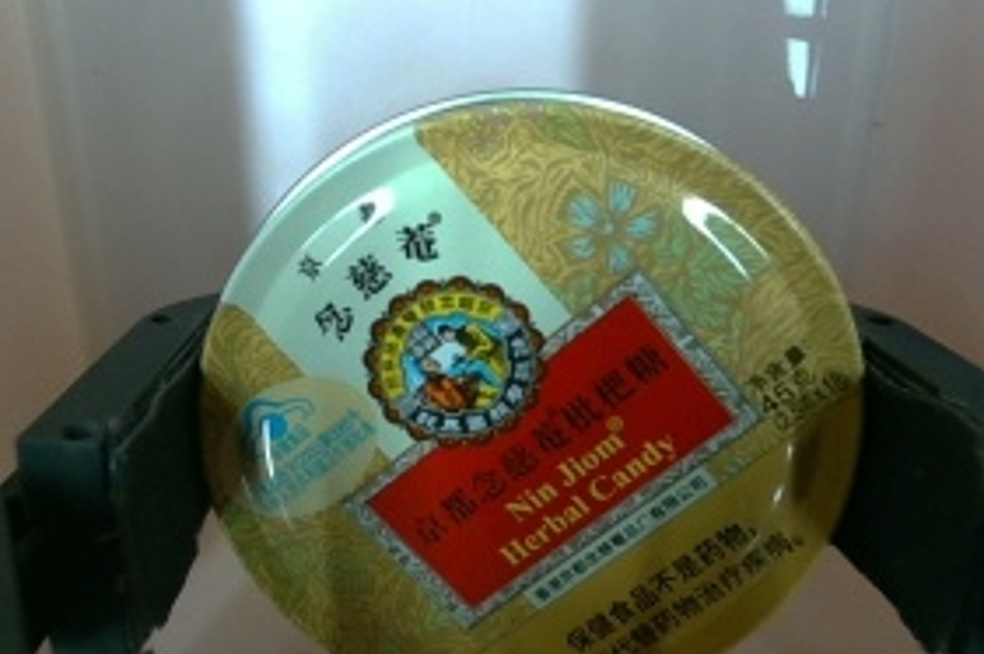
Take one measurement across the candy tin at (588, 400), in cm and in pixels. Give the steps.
Real size ≈ 6.2 cm
Edge pixels: (204, 400), (856, 400)
Size in pixels = 856 - 204 = 652 px
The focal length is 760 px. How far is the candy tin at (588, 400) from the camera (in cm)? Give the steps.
Depth = focal length × real size / size in pixels = 760 × 6.2 / 652 = 7.2 cm
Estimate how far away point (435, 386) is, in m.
0.07
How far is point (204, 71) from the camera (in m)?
0.13
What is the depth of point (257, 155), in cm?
13.3
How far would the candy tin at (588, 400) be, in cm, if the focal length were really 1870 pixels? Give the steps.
Depth = focal length × real size / size in pixels = 1870 × 6.2 / 652 = 17.8 cm
